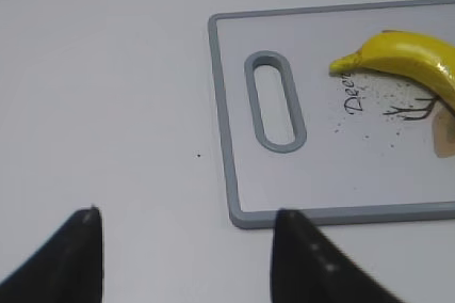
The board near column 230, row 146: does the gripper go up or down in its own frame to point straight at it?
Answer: Down.
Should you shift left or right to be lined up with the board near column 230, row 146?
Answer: right
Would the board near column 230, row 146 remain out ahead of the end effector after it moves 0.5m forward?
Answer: No.
